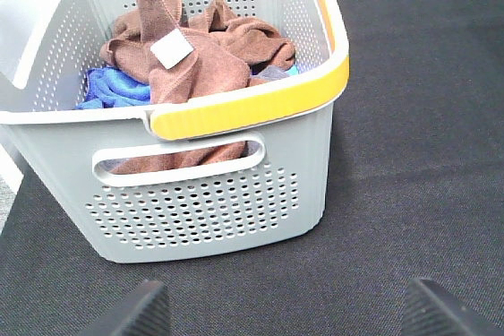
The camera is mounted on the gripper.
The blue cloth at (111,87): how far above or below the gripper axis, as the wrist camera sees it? 10 millimetres up.
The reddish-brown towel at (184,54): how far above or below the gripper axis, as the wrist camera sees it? 46 millimetres up.
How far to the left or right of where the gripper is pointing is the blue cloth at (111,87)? 181 millimetres to the left.
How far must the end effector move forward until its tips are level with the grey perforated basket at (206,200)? 233 millimetres.
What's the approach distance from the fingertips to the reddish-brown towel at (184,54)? 372 millimetres.
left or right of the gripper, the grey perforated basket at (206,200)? Left.
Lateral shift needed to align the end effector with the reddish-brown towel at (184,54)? 96 millimetres to the left.
